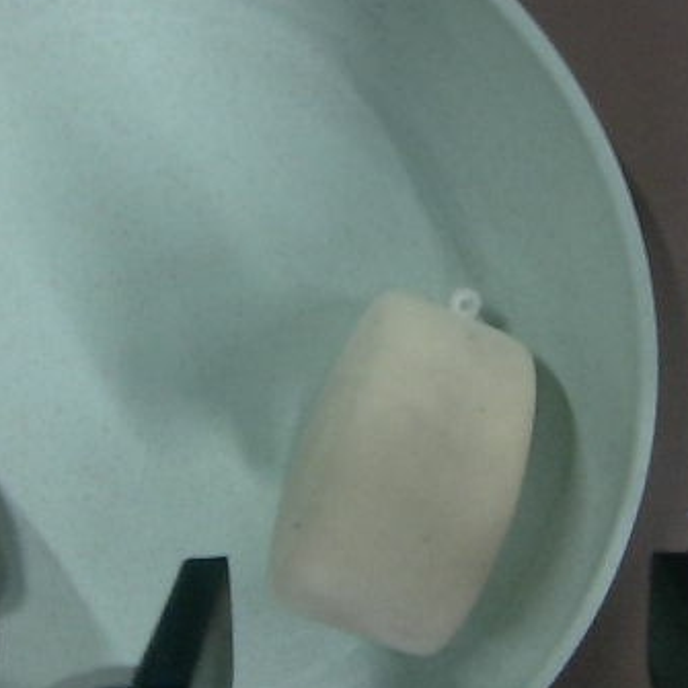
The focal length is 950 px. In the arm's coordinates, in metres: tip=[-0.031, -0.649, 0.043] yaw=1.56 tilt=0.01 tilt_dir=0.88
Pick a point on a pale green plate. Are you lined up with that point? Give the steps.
Pale green plate: pixel (91, 99)
Where the gripper would land: (435, 593)
Offset right in the picture ≈ -0.063 m
Offset up in the picture ≈ 0.085 m
Picture right, in the arm's axes = (cos(yaw), sin(yaw)) = (cos(1.56), sin(1.56)) = (0.011, 1.000)
Picture up, in the arm's axes = (-sin(yaw), cos(yaw)) = (-1.000, 0.011)
Move = offset right × picture right + offset up × picture up = -0.063 × (0.011, 1.000) + 0.085 × (-1.000, 0.011) = (-0.086, -0.062) m
Goal = tip + move = (-0.031, -0.649) + (-0.086, -0.062) = (-0.117, -0.711) m
Distance to move = √((-0.086)² + (-0.062)²) = 0.106 m
Lined up (within 0.02 m)? 0.106 ≥ 0.02, so no
